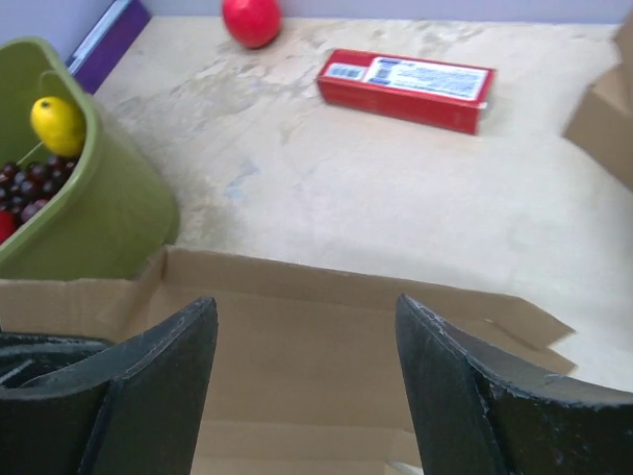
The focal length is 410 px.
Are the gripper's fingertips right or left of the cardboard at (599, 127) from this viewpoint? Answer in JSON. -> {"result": "left"}
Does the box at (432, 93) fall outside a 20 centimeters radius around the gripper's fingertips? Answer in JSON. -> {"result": true}
